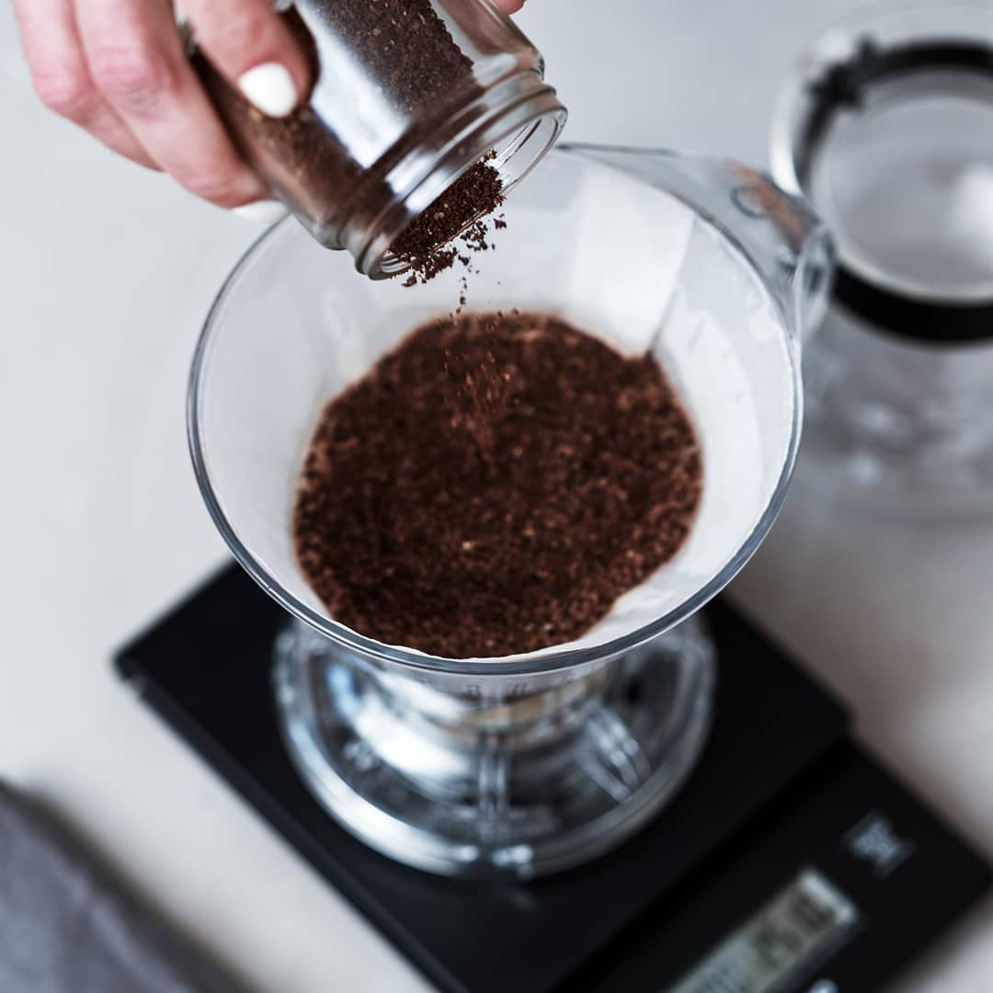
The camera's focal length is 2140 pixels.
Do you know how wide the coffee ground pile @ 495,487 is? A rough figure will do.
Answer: That'd be about 10 centimetres.
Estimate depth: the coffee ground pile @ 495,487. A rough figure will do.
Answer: The depth is 50 centimetres.
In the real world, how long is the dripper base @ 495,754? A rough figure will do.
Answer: Roughly 10 centimetres.
